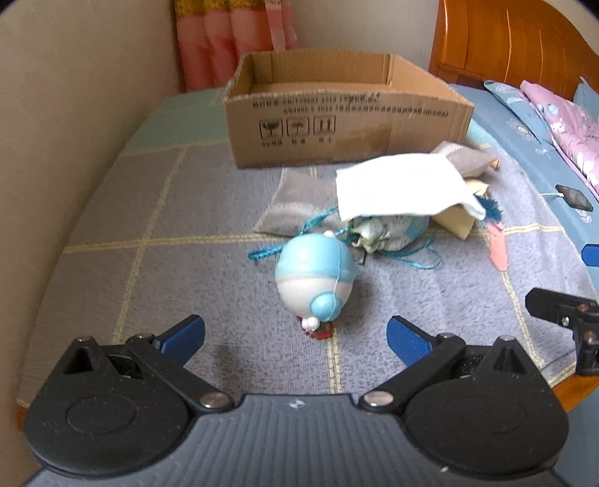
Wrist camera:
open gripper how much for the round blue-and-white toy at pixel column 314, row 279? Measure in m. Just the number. 0.048
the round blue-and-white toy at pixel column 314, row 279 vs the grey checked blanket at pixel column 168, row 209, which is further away grey checked blanket
